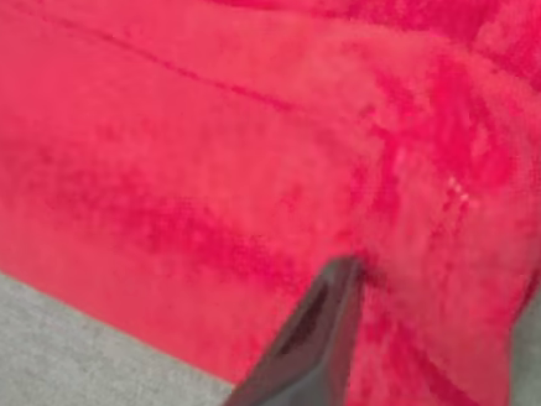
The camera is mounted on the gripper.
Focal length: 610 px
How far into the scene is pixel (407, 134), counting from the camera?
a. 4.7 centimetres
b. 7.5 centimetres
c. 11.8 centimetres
c. 11.8 centimetres
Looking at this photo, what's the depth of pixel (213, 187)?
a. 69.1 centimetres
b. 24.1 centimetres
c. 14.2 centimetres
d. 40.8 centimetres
c. 14.2 centimetres
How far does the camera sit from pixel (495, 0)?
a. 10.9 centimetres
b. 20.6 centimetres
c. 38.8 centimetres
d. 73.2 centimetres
a. 10.9 centimetres
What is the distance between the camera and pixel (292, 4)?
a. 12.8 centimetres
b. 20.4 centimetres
a. 12.8 centimetres
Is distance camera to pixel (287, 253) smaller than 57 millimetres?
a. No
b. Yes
a. No
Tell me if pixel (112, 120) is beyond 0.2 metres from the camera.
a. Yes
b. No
b. No
